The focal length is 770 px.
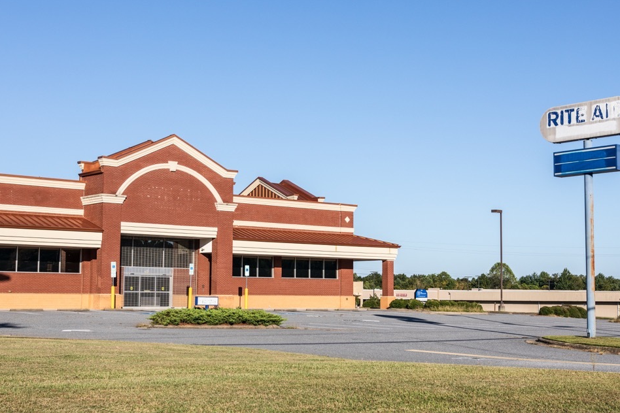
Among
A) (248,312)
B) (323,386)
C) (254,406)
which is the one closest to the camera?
(254,406)

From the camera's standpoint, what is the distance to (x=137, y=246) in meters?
45.4

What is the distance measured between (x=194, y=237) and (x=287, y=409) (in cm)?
3869

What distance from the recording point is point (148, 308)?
1769 inches

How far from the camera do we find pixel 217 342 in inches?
794

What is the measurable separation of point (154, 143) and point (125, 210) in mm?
4342

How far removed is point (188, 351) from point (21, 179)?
3018cm

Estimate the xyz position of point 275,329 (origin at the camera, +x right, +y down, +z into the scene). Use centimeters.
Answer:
(-119, 425, 2671)

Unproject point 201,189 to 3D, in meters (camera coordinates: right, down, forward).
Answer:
(-6.60, -1.05, 46.57)

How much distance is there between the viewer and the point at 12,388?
897 centimetres

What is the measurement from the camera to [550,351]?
62.4 ft

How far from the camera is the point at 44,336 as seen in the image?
67.5 feet

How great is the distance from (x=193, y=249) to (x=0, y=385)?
38.9 metres

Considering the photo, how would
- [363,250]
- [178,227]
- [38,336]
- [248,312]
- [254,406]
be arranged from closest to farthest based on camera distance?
[254,406] → [38,336] → [248,312] → [178,227] → [363,250]

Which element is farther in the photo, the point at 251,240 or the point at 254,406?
the point at 251,240

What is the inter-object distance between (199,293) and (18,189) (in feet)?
40.2

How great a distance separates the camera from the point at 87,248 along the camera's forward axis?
43028mm

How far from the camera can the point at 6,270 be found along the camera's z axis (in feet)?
133

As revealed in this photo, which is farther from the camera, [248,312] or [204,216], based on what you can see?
[204,216]

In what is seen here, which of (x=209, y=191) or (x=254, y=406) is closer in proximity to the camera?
(x=254, y=406)

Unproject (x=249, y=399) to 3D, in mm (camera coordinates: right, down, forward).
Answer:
(-670, 2138, 8520)

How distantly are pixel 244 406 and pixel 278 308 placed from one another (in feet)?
139

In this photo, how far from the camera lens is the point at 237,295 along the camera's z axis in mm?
49045
